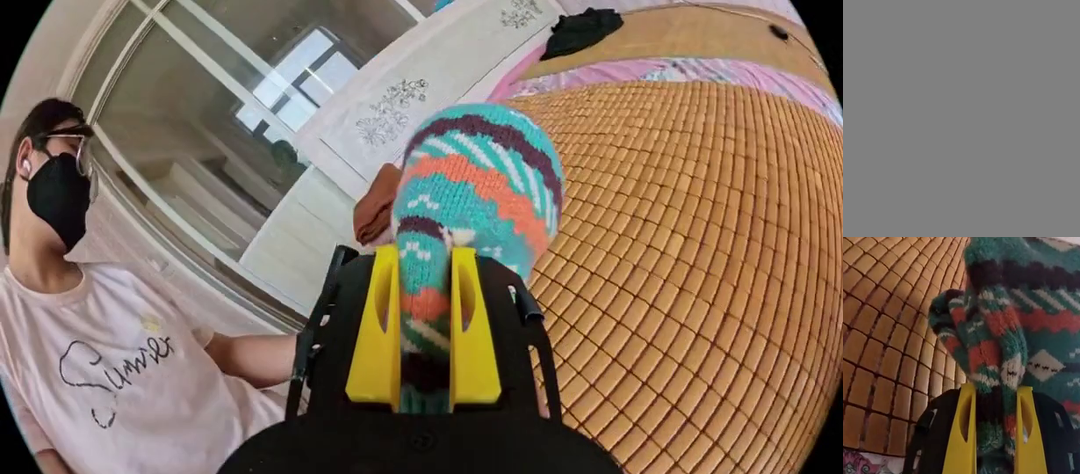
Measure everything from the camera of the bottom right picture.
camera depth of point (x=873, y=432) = 0.149 meters
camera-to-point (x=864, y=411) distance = 0.150 meters
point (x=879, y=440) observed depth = 0.150 meters
